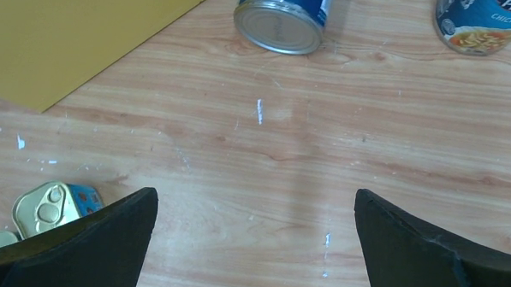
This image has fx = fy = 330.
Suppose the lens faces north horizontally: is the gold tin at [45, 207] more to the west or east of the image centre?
West.
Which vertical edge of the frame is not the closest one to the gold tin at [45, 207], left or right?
Right.
